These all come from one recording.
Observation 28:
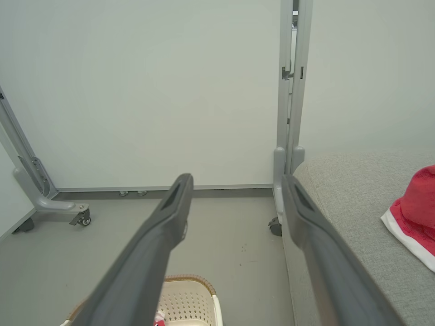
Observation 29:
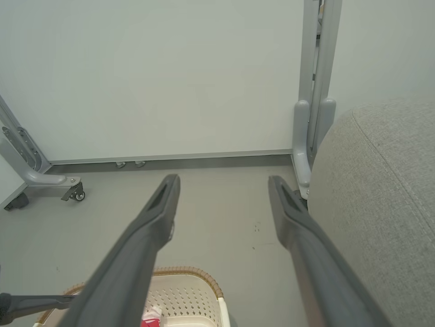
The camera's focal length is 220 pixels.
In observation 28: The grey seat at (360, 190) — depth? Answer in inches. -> 14.4
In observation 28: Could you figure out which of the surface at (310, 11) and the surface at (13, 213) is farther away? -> surface at (13, 213)
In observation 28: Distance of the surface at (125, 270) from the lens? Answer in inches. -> 2.5
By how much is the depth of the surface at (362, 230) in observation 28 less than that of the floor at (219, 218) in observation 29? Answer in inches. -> 12.8
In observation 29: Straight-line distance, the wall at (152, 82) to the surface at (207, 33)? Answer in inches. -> 8.0
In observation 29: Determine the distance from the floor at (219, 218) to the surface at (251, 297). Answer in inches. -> 8.6
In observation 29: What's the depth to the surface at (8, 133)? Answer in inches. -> 28.6
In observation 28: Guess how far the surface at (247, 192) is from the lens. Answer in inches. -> 37.2
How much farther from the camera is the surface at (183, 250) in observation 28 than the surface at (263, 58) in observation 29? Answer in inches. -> 6.5
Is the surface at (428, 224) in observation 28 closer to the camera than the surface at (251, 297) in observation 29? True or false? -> true
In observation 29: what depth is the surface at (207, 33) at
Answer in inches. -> 21.2
